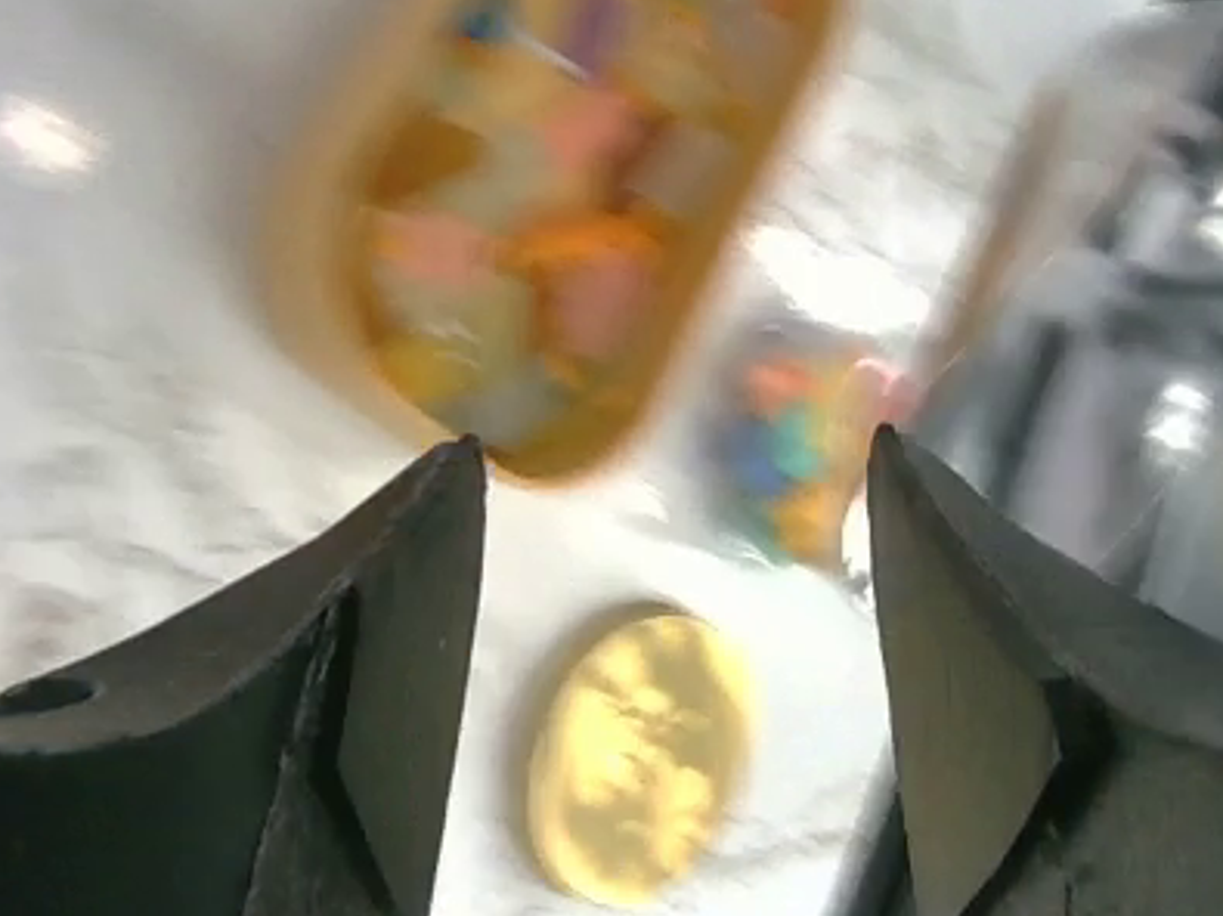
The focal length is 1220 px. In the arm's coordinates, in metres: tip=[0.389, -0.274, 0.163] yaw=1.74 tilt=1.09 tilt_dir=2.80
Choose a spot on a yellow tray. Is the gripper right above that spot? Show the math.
Yellow tray: pixel (329, 208)
Going straight down, the gripper lands at: (197, 404)
Offset right in the picture ≈ 0.010 m
Offset up in the picture ≈ 0.040 m
Picture right, in the arm's axes = (cos(yaw), sin(yaw)) = (cos(1.74), sin(1.74)) = (-0.168, 0.986)
Picture up, in the arm's axes = (-sin(yaw), cos(yaw)) = (-0.986, -0.168)
Move = offset right × picture right + offset up × picture up = 0.010 × (-0.168, 0.986) + 0.040 × (-0.986, -0.168) = (-0.041, 0.003) m
New position = tip + move = (0.389, -0.274) + (-0.041, 0.003) = (0.348, -0.271) m
Length of the move = √((-0.041)² + 0.003²) = 0.041 m
Lined up (within 0.02 m)? 0.041 ≥ 0.02, so no
